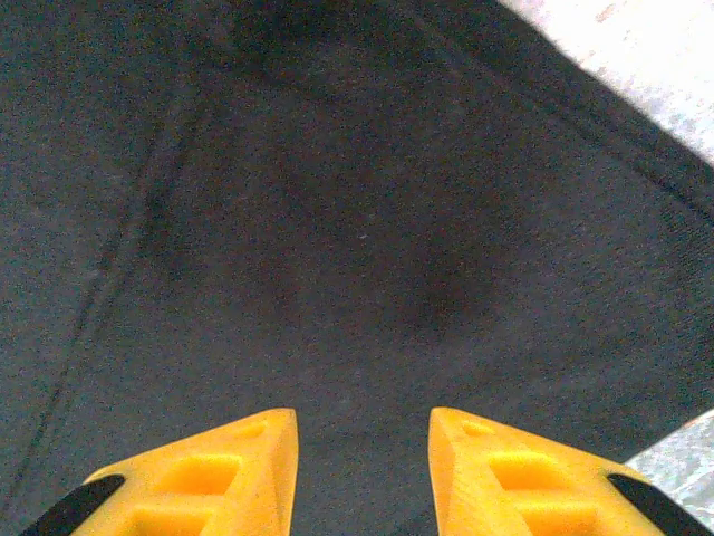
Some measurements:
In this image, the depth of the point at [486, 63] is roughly 9 cm.
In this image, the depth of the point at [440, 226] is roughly 10 cm.
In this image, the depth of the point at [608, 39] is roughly 9 cm.
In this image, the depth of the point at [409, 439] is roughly 13 cm.
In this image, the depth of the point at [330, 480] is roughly 14 cm.
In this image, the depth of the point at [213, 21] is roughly 9 cm.
